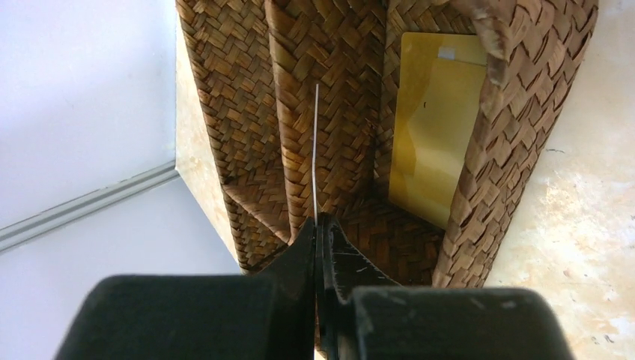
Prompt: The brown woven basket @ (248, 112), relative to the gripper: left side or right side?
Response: left

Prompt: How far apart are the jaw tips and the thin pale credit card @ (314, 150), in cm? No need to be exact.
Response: ~5 centimetres

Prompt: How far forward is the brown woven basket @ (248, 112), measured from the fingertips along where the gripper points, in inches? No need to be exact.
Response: ~5 inches

